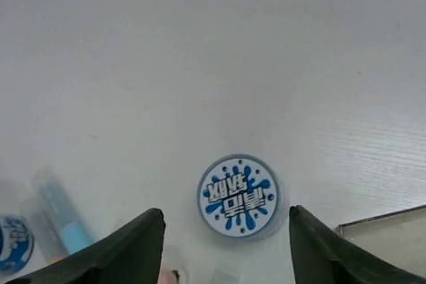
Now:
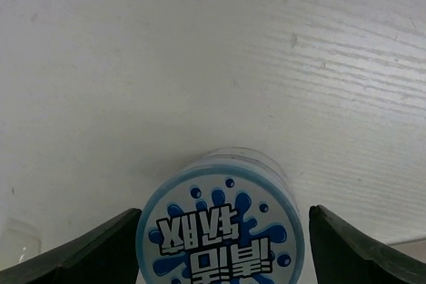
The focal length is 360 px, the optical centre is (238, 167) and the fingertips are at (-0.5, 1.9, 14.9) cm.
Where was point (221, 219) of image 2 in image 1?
[237, 180]
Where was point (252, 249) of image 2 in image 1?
[254, 193]
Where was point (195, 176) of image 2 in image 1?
[224, 161]
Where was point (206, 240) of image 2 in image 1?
[231, 192]
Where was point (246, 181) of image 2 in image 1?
[248, 160]
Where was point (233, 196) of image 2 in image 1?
[242, 168]
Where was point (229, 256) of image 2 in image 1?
[243, 199]
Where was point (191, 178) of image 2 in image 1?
[222, 162]
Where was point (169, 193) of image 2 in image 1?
[212, 171]
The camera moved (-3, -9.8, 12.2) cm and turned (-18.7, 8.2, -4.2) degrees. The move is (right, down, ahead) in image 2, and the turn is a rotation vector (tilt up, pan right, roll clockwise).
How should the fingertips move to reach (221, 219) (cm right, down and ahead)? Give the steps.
In image 1: (237, 180)
Lens distortion: small
With the camera's turn undone = (237, 180) rotated by (18.7, -8.2, 4.2) degrees = (187, 57)
Disparity in y = 57 - 219 = -162 px
Pixels from centre = 57 - 167 = -110 px
Depth = (focal length · move down - pixels from centre · move ahead) / disparity = (360 · (-9.8) - (-110) · 12.2) / (-162) = (-3528 - (-1342)) / (-162) = -2186 / (-162) = 13.5 cm
Right of the camera = (x - centre x) · depth / focal length = (221 - 238) · 13.5 / 360 = -0.6 cm
Down from the camera = (y - centre y) · depth / focal length = (219 - 167) · 13.5 / 360 = 1.9 cm
Offset = (right, down, depth) - fingertips = (-0.6, 1.9, 13.5) - (-0.5, 1.9, 14.9) = (-0.1, 0.0, -1.4) cm
Between the fingers? maybe
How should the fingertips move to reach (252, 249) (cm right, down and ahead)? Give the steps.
In image 1: (254, 193)
Lens distortion: small
With the camera's turn undone = (254, 193) rotated by (18.7, -8.2, 4.2) degrees = (204, 72)
Disparity in y = 72 - 249 = -177 px
Pixels from centre = 72 - 167 = -95 px
Depth = (focal length · move down - pixels from centre · move ahead) / disparity = (360 · (-9.8) - (-95) · 12.2) / (-177) = (-3528 - (-1159)) / (-177) = -2369 / (-177) = 13.4 cm
Right of the camera = (x - centre x) · depth / focal length = (252 - 238) · 13.4 / 360 = 0.5 cm
Down from the camera = (y - centre y) · depth / focal length = (249 - 167) · 13.4 / 360 = 3.1 cm
Offset = (right, down, depth) - fingertips = (0.5, 3.1, 13.4) - (-0.5, 1.9, 14.9) = (1.0, 1.2, -1.5) cm
Between the fingers? yes
